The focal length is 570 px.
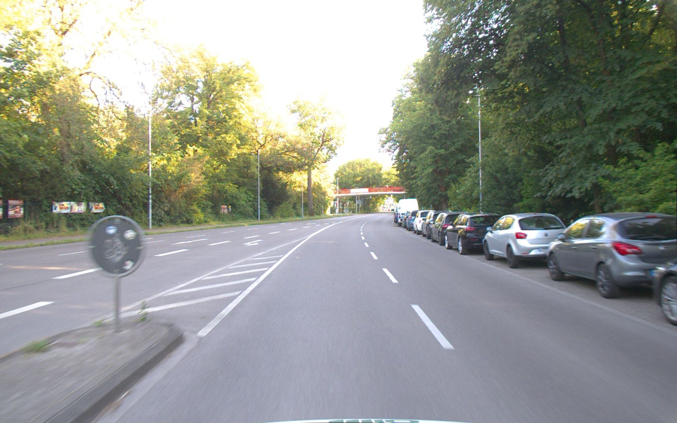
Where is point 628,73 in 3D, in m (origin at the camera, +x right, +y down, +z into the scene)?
(10.29, -4.65, 20.57)

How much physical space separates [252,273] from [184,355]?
27.0 feet

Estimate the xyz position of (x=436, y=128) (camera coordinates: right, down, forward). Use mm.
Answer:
(9851, -8090, 60850)

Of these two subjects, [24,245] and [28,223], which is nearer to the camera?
[24,245]

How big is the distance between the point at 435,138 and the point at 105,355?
2175 inches

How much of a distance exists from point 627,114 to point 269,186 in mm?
61494

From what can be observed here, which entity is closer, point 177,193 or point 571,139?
point 571,139

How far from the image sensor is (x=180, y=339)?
6452mm

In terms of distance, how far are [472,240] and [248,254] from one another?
7.82 metres

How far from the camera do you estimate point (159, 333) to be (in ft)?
21.9

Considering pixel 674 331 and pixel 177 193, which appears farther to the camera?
pixel 177 193

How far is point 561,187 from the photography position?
23.2m

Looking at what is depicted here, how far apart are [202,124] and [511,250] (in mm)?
44287

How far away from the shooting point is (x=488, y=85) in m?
21.9

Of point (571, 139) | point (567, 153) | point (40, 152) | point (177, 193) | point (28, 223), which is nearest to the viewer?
point (571, 139)

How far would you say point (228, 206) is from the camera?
62850 millimetres

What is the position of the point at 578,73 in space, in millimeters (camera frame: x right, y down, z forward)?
(9070, -4962, 22033)

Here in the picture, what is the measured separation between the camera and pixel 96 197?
35.3 m

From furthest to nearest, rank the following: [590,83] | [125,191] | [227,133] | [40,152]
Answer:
[227,133] → [125,191] → [40,152] → [590,83]

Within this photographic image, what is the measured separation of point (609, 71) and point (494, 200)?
13.6m

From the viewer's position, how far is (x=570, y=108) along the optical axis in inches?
848

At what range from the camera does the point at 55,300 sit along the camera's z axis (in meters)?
9.93

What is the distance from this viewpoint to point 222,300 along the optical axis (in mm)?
9986
